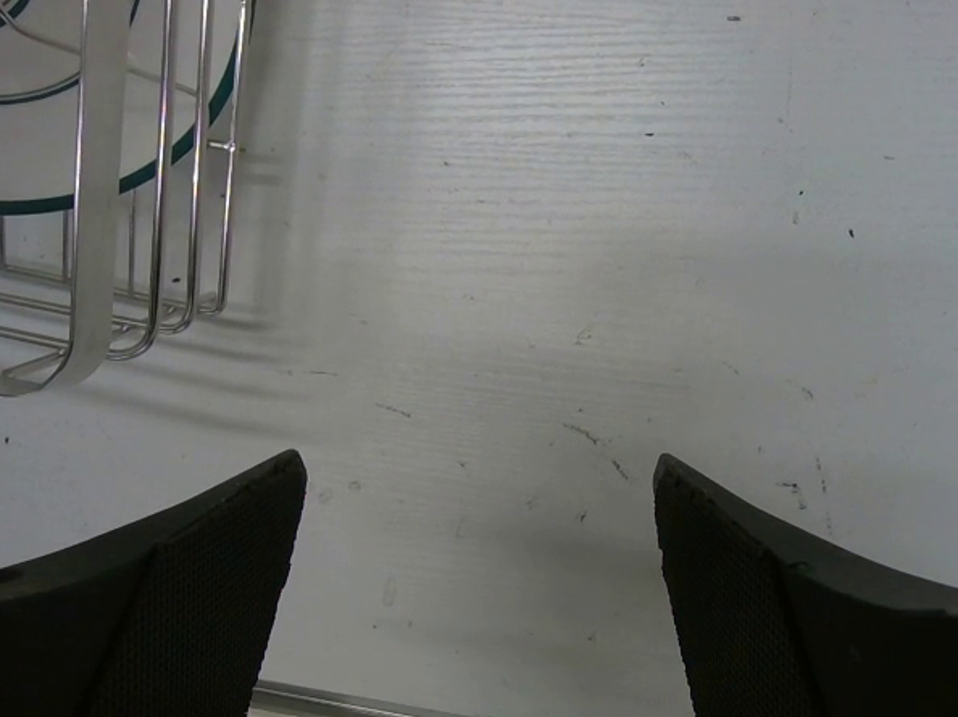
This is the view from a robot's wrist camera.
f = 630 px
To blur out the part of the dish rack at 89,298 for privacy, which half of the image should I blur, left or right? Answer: left
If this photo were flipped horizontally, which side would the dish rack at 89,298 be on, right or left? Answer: right
